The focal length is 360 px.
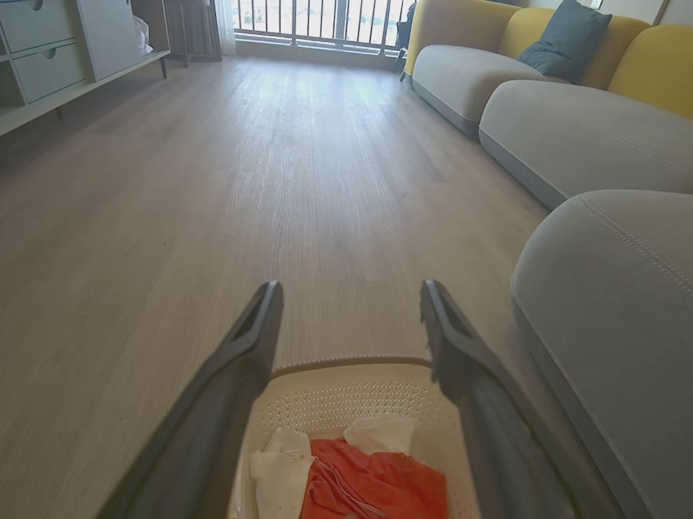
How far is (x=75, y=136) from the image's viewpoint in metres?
1.38

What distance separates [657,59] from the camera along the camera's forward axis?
1281 millimetres

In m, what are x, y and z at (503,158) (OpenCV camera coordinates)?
(0.653, -0.424, 1.436)

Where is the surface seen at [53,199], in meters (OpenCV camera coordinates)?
(-0.839, -0.173, 1.020)

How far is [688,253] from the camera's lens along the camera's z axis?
41.7cm

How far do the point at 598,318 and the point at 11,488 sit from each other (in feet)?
2.76

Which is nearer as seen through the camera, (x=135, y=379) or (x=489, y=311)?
(x=135, y=379)

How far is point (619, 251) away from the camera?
473 mm

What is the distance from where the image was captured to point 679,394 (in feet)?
1.21

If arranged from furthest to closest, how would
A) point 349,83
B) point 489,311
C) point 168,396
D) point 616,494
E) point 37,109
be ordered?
point 349,83 > point 37,109 > point 489,311 > point 168,396 > point 616,494

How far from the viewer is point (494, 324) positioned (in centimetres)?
78.5

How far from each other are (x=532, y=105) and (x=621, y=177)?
506 mm

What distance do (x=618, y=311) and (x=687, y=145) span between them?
715mm

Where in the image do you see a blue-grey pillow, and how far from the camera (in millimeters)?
(569, 40), 1578 millimeters

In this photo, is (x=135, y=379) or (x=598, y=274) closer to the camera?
(x=598, y=274)

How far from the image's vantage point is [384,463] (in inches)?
18.84

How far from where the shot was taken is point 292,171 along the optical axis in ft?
4.26

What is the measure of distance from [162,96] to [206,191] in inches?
44.79
